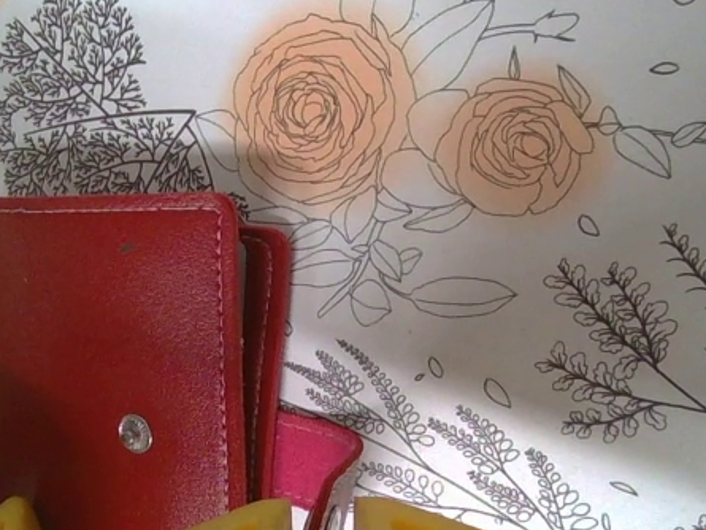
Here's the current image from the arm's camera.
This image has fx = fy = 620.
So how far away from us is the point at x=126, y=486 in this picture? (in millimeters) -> 132
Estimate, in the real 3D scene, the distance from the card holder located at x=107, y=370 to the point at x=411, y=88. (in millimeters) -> 87
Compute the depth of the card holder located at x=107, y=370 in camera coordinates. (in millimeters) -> 131
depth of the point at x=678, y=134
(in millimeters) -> 114
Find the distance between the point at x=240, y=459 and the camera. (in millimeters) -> 126
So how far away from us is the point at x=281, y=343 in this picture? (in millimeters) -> 136
